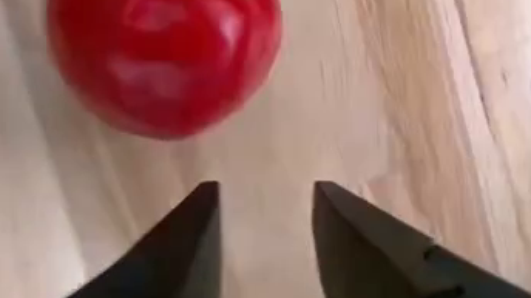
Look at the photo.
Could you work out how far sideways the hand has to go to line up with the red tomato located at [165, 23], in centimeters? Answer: Left by 2.7cm.
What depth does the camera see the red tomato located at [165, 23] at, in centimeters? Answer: 13.1cm.
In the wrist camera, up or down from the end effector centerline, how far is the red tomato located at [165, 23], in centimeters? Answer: Up by 3.2cm.
